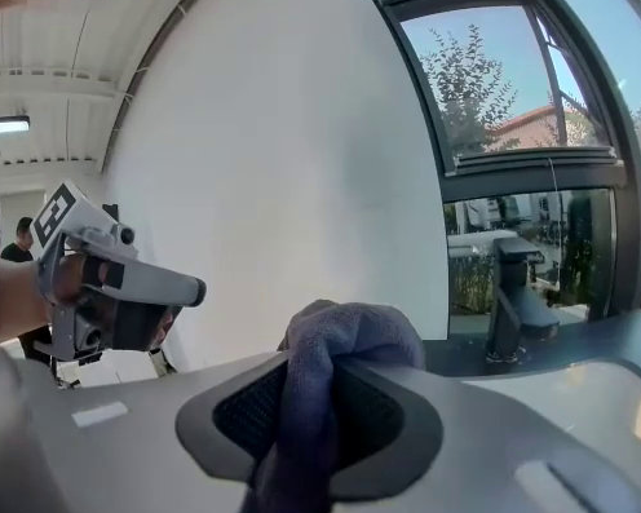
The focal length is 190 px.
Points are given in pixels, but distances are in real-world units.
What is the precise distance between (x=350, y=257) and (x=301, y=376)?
341 mm

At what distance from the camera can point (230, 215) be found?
0.585 metres

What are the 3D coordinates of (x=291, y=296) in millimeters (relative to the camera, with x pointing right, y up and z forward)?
(-78, -107, 510)

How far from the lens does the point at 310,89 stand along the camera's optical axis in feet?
1.263

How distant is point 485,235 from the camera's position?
1.894 ft

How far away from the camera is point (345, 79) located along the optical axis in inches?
13.44

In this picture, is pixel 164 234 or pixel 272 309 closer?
pixel 272 309

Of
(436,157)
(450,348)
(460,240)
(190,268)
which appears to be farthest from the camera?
(190,268)

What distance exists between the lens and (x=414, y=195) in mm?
329

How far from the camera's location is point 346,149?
1.228 ft

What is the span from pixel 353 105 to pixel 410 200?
0.774 ft

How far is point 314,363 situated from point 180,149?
1.049 meters

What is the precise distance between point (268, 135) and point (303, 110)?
11.9 cm

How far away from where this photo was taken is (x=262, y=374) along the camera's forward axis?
0.244ft

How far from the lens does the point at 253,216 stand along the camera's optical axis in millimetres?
533

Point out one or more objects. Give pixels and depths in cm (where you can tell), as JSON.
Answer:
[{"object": "cloth", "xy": [317, 376], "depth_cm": 8.3}, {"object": "faucet", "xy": [513, 309]}]

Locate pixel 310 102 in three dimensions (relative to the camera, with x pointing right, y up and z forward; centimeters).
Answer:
(-2.1, 36.5, 39.2)

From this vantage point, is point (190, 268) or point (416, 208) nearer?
point (416, 208)
